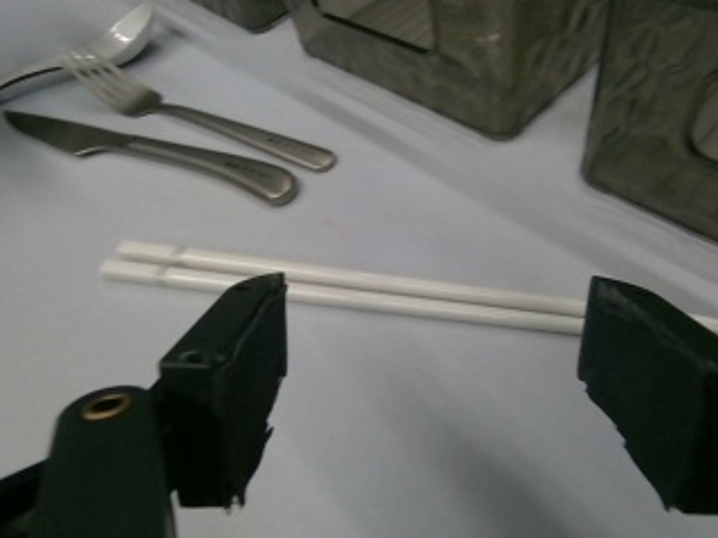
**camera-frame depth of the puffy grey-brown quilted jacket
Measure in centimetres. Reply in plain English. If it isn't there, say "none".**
none

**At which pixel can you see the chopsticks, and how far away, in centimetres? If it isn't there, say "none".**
(416, 292), 17.2 cm

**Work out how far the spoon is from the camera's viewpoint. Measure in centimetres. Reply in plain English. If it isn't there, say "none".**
I'd estimate 32.0 cm.

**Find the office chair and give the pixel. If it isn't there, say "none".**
none

